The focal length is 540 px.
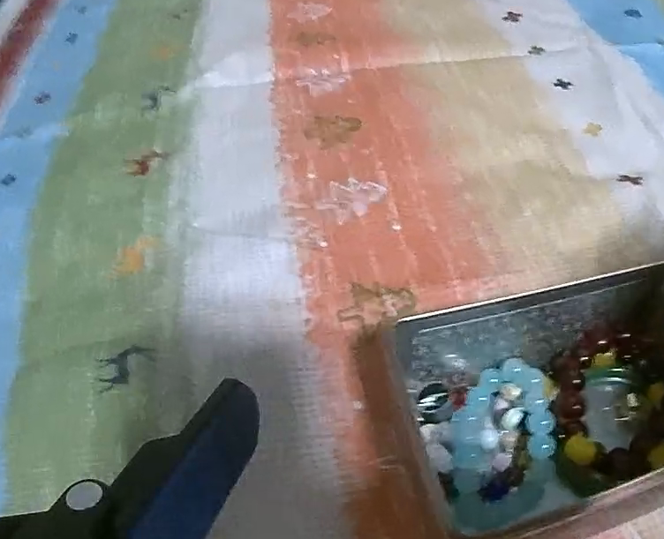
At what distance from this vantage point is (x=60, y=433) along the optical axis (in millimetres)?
256

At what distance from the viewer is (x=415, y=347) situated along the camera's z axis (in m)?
0.221

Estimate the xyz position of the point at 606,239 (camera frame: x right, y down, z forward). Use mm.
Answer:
(167, -18, 301)

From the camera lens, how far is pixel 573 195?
1.070 ft

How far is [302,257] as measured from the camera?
0.315 m

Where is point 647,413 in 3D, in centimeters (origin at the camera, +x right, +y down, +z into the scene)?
(15.0, 7.4, 22.6)

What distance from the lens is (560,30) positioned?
45.3cm

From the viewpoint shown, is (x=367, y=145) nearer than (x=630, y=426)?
No

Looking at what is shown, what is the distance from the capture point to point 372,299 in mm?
293

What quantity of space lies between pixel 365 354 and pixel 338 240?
0.077 meters

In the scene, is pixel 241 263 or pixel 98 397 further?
pixel 241 263

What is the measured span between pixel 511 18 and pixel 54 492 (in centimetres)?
53.6

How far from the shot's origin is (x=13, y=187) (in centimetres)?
38.2

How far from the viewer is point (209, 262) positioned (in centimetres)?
31.8

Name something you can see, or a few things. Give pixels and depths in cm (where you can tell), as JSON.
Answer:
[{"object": "light blue bead bracelet", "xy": [498, 430]}, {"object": "striped cloth", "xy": [423, 113], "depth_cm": 38.8}]

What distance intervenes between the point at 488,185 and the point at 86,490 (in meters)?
0.309

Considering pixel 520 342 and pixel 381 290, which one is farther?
pixel 381 290

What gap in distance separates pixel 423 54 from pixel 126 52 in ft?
0.962
